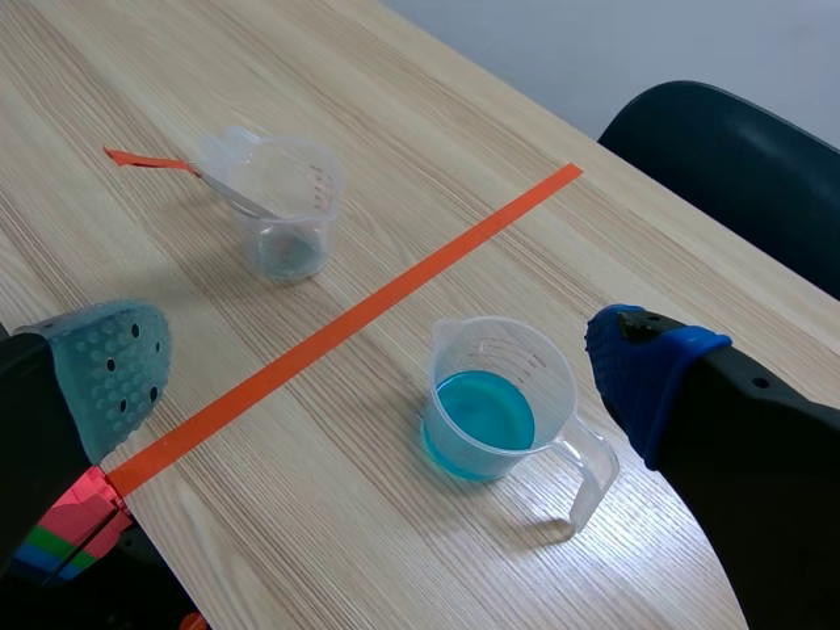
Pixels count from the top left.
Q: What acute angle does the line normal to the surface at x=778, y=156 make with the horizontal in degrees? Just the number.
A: 48
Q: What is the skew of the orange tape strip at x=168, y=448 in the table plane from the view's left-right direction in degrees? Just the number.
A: 45
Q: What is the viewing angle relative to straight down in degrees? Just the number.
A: 36
